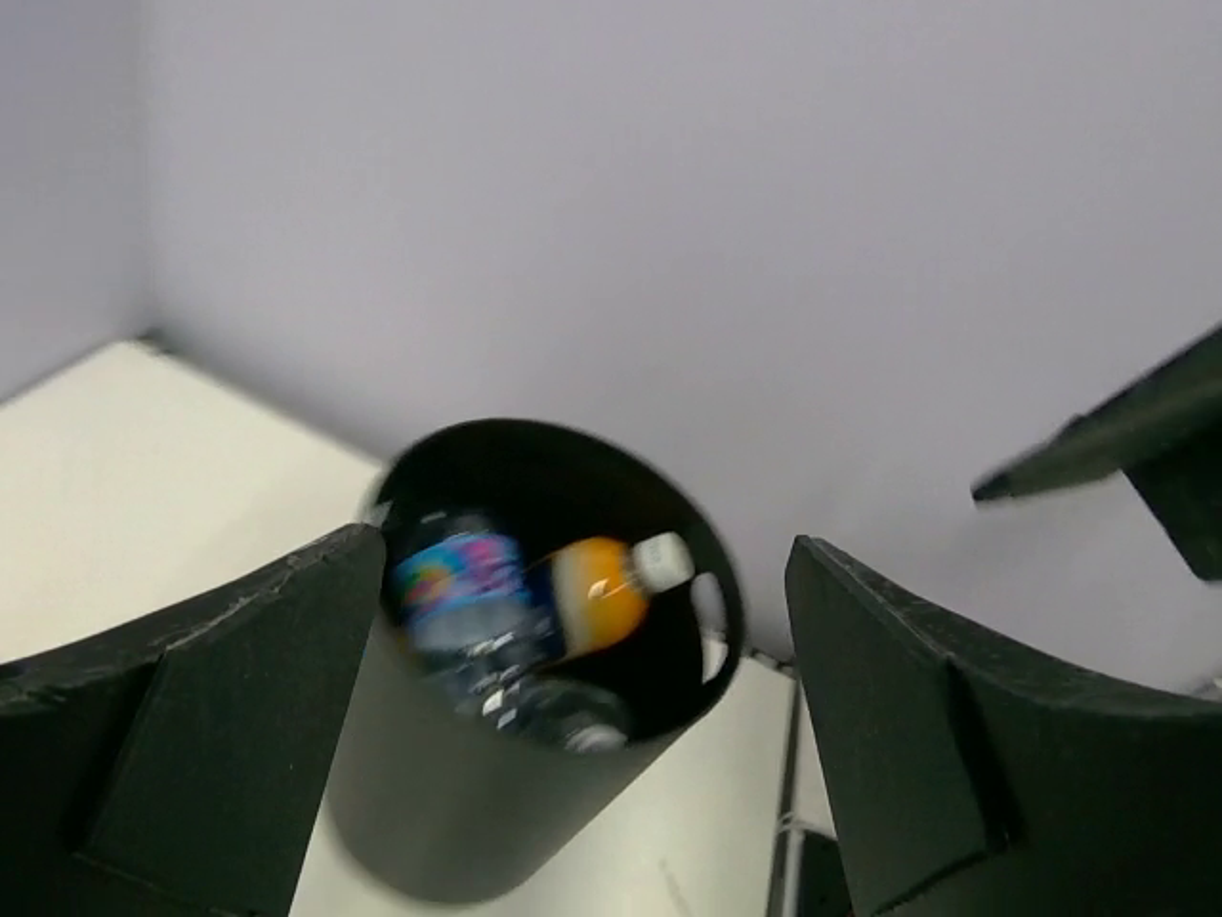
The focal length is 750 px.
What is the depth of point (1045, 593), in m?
0.620
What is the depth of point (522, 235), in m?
0.564
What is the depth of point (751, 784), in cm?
60.4
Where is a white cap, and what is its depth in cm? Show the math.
Location: (663, 564)
Endpoints: (636, 571), (689, 554)
Span in pixels = √((689 - 636)² + (571 - 554)²) = 56 px
True span ≈ 3.1 cm
Distance from the camera = focal length × true span / span in pixels = 750 × 3.1 / 56 = 41.5 cm
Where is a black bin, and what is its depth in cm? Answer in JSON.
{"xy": [451, 807], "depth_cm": 35.5}
